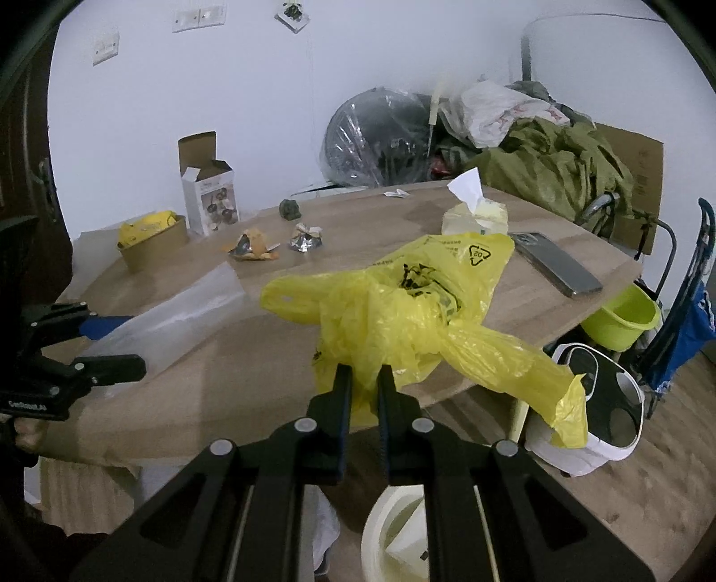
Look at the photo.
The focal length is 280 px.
[request] Is the distance from the camera to the spot at pixel (410,194) greater than the distance to the spot at pixel (430,358)?
[reply] Yes.
[request] the depth at the spot at pixel (385,502)? Give it in m. Leave out the unit.
[reply] 0.223
[request] So how far away from us is the spot at pixel (505,325) in this picture? Give it in m. Leave out the unit.
[reply] 0.237
[request] From the spot at pixel (556,338), how far is the spot at pixel (430,358)? Give it in m. Leave out the unit.
[reply] 0.199
[request] Length of the straight line joining the spot at pixel (145,385) and the spot at pixel (410,194)? Give it in m. Leave out the unit.
[reply] 0.621
[request] How far does the camera sit from the spot at pixel (530,338)? Give it in m. Leave out the unit.
[reply] 0.220
[request] closest to cam between the spot at pixel (145,385) and the spot at pixel (556,338)?
[reply] spot at pixel (145,385)
[request] Quick check: how far is the spot at pixel (505,325) from the spot at pixel (530,338)? Give it in m. Leave out the unit.
[reply] 0.029
